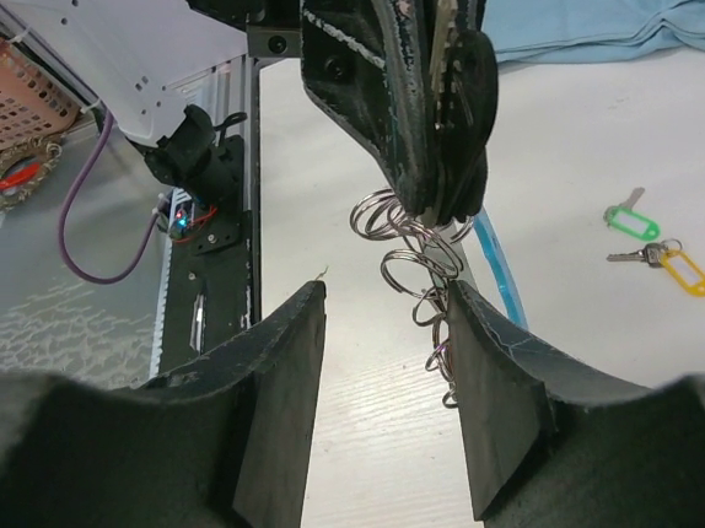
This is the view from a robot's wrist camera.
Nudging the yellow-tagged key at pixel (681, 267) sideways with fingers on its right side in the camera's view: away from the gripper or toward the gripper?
toward the gripper
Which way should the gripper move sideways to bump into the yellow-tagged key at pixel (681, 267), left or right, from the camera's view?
right
